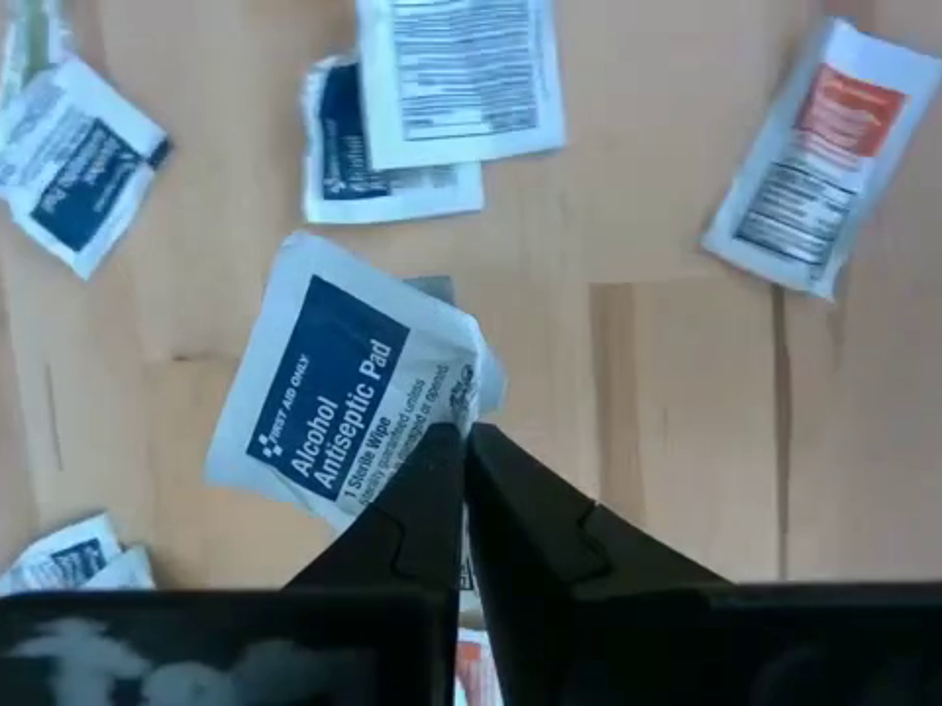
Operator: Is the blue-printed alcohol pad packet at (71, 150) more than 9cm in width?
A) Yes B) No
Robot: B)
Operator: Could a parallel gripper set to 2.1cm close around the orange-printed packet at (860, 87)?
A) Yes B) No
Robot: B)
Operator: I'm wondering how far the blue-printed antiseptic pad packet at (367, 365) is from the blue-printed alcohol pad packet at (71, 150).
A) 14cm B) 22cm
Robot: A)
Operator: Is the blue-printed alcohol pad packet at (71, 150) or the blue-printed antiseptic pad packet at (367, 365) the nearer one?
A) the blue-printed alcohol pad packet B) the blue-printed antiseptic pad packet
Robot: B)
